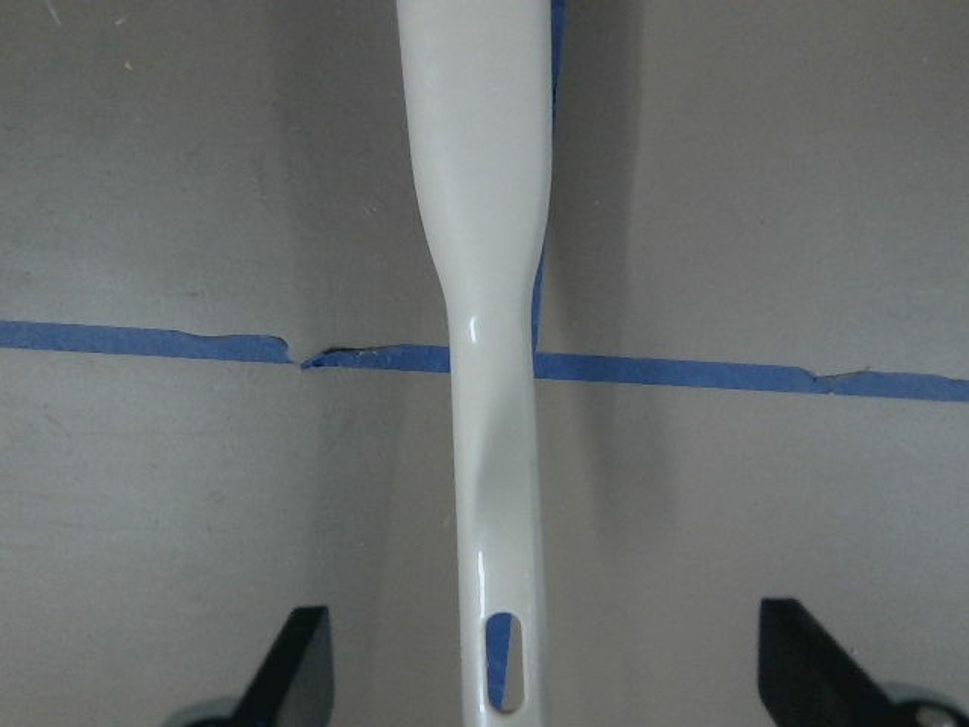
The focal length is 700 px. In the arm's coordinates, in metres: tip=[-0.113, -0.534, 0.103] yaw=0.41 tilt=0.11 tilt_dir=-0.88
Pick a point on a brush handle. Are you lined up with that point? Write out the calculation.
Brush handle: at (485, 380)
Going straight down, the gripper lands at: (529, 559)
Offset right in the picture ≈ -0.010 m
Offset up in the picture ≈ 0.047 m
Picture right, in the arm's axes = (cos(yaw), sin(yaw)) = (cos(0.41), sin(0.41)) = (0.917, 0.399)
Picture up, in the arm's axes = (-sin(yaw), cos(yaw)) = (-0.399, 0.917)
Move = offset right × picture right + offset up × picture up = -0.010 × (0.917, 0.399) + 0.047 × (-0.399, 0.917) = (-0.028, 0.039) m
Target = tip + move = (-0.113, -0.534) + (-0.028, 0.039) = (-0.141, -0.495) m
Length of the move = √((-0.028)² + 0.039²) = 0.048 m
Lined up (within 0.02 m)? 0.048 ≥ 0.02, so no
